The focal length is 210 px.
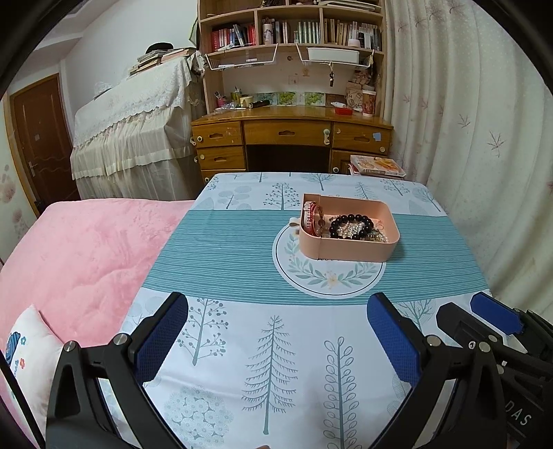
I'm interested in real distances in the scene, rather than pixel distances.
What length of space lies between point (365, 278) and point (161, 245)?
562mm

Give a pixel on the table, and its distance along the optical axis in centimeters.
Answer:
(225, 242), 39.8 centimeters

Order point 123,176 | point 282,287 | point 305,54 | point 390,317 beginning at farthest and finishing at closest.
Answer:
point 123,176 → point 305,54 → point 282,287 → point 390,317

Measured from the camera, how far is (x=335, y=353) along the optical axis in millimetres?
233

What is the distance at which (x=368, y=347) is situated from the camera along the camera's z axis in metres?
0.231

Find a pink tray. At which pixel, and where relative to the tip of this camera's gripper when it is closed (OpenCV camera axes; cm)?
(349, 247), offset (11.9, -1.3, 19.6)

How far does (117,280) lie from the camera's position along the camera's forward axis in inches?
19.17

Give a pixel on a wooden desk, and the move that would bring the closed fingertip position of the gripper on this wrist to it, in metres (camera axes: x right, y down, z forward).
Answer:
(290,135), offset (0.086, -0.584, 0.958)

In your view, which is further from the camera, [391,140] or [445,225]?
[391,140]

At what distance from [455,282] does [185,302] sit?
42.5 cm

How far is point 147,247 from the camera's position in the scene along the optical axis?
58.1 centimetres

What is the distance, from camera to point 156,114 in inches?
42.19

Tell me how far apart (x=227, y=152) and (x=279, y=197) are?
0.874m

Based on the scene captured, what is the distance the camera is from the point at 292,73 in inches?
49.13

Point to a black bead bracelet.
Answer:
[351,221]

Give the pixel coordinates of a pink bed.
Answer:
[76, 249]

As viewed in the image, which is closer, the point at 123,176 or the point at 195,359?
the point at 195,359

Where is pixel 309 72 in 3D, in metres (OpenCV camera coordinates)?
(0.252, -1.195, 1.220)

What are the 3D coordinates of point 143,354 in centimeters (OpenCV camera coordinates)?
(-5.2, 4.7, 6.1)

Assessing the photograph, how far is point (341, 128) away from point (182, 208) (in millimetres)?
887

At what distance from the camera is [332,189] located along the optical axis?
527 millimetres

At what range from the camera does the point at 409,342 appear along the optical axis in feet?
0.211
